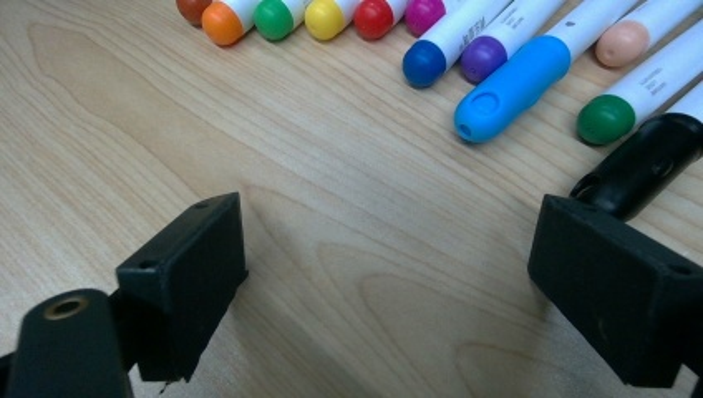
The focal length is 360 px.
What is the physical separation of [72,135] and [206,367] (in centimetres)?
9.4

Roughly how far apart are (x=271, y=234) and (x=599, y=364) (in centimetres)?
9.3

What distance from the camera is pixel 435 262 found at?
10.2 centimetres

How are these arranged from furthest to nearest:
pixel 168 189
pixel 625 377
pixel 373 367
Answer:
1. pixel 168 189
2. pixel 373 367
3. pixel 625 377

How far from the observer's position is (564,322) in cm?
9.4

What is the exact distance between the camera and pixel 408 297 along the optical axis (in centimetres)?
9.8

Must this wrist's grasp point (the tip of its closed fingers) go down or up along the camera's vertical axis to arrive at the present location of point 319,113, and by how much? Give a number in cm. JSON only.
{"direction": "up", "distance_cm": 3.6}

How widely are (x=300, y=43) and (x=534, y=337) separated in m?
0.129

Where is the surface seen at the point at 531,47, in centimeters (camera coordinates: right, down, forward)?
(6.0, -5.0, 11.9)

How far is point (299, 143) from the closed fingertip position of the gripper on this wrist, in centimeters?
3.7

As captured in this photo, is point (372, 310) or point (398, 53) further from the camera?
point (398, 53)

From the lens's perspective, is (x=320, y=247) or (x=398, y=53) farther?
(x=398, y=53)

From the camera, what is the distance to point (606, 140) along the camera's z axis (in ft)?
0.372

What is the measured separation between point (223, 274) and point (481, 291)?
6.7 cm

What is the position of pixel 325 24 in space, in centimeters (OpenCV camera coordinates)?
(-0.9, -6.6, 13.6)

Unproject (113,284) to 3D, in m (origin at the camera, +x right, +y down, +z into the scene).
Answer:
(-0.066, 0.024, 0.100)

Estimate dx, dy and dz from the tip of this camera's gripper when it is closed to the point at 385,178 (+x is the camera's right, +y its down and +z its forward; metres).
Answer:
(0.002, -0.013, 0.002)

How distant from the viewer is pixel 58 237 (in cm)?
10.6

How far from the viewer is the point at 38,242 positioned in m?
0.106

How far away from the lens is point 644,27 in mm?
130

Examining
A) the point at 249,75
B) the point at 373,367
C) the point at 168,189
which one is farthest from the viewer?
the point at 249,75

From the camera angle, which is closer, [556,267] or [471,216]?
[556,267]

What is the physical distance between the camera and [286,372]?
0.293 ft

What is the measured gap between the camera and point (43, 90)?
0.134 m

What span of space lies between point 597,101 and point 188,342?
0.130 meters

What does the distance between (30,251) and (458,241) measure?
0.409 ft

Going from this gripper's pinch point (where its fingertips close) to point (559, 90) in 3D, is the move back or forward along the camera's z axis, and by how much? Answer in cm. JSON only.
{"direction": "forward", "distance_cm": 1.9}
